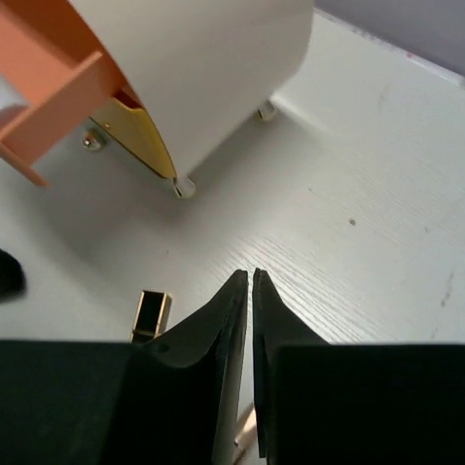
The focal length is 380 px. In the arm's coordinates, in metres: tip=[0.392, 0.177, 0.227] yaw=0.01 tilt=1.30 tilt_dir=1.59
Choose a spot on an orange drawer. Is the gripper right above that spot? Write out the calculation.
Orange drawer: at (38, 42)
Going straight down, the gripper lands at: (269, 350)
Offset right in the picture ≈ -0.151 m
Offset up in the picture ≈ 0.177 m
Picture right, in the arm's axes = (cos(yaw), sin(yaw)) = (cos(0.01), sin(0.01)) = (1.000, 0.010)
Picture up, in the arm's axes = (-sin(yaw), cos(yaw)) = (-0.010, 1.000)
Move = offset right · picture right + offset up · picture up = -0.151 · (1.000, 0.010) + 0.177 · (-0.010, 1.000) = (-0.153, 0.175) m
Target = tip + move = (0.392, 0.177) + (-0.153, 0.175) = (0.239, 0.352) m
Length of the move = √((-0.153)² + 0.175²) = 0.232 m
Lined up (within 0.02 m)? 0.232 ≥ 0.02, so no
